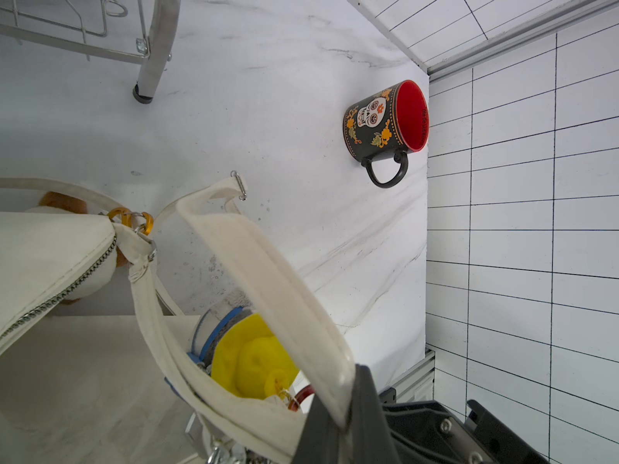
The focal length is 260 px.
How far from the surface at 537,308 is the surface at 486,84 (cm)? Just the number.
49.3
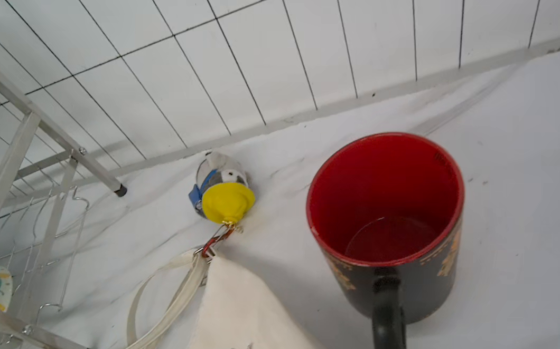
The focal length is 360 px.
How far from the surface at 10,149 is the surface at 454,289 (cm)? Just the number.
45.2
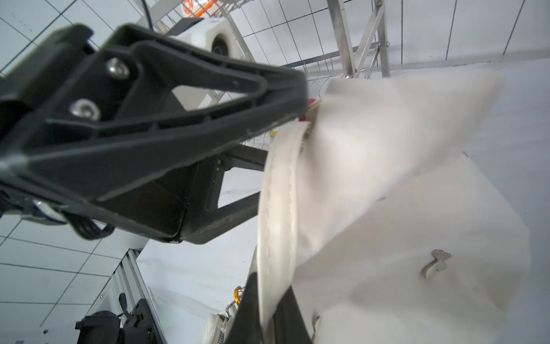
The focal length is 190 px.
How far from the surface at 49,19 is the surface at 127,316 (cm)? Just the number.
64.7
